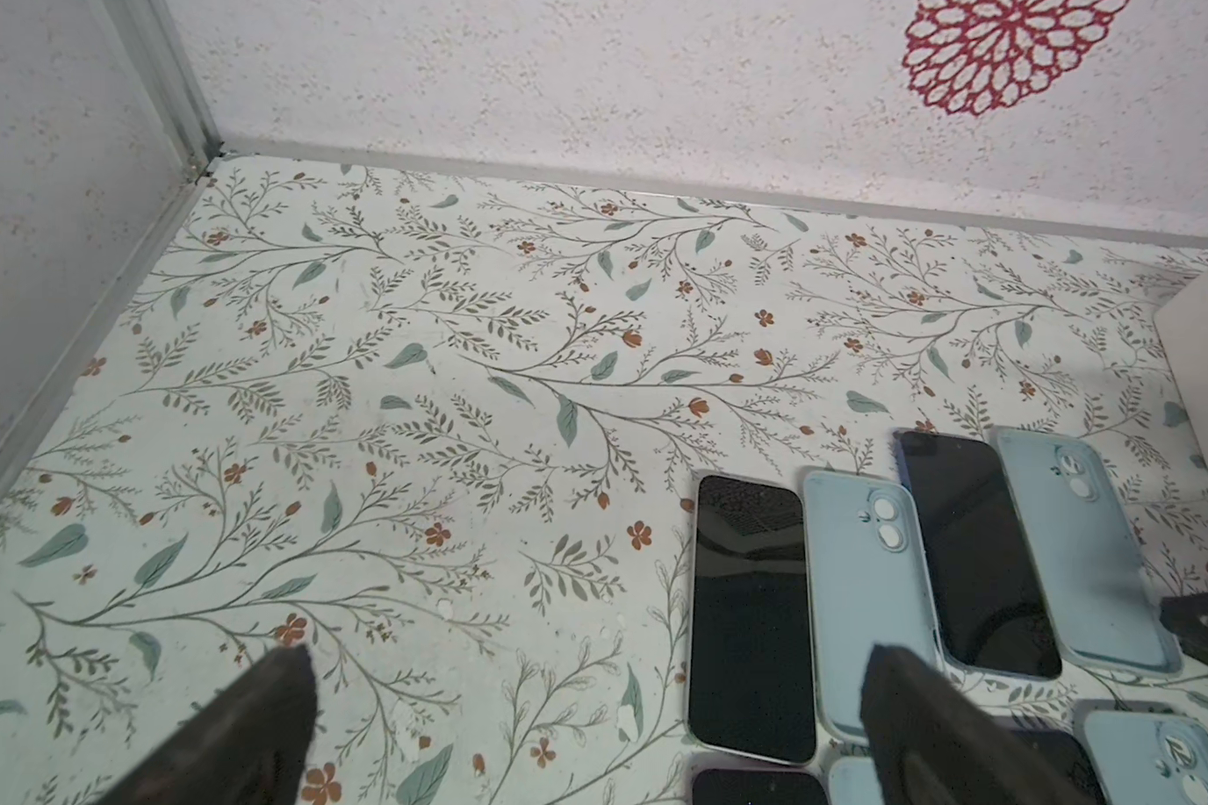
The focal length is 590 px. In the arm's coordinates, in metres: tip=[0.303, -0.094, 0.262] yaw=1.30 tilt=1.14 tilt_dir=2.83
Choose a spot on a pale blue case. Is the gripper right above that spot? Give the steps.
Pale blue case: at (869, 582)
Going straight down, the gripper lands at: (535, 792)
Error right in the image ≈ 0.207 m
Error up in the image ≈ 0.100 m
Image right, in the arm's axes = (cos(yaw), sin(yaw)) = (cos(1.30), sin(1.30)) = (0.267, 0.964)
Image up, in the arm's axes = (-sin(yaw), cos(yaw)) = (-0.964, 0.267)
Move = error right × image right + error up × image up = 0.207 × (0.267, 0.964) + 0.100 × (-0.964, 0.267) = (-0.041, 0.226) m
Target = tip + move = (0.303, -0.094) + (-0.041, 0.226) = (0.262, 0.132) m
Length of the move = √((-0.041)² + 0.226²) = 0.230 m
Lined up (within 0.02 m)? 0.230 ≥ 0.02, so no
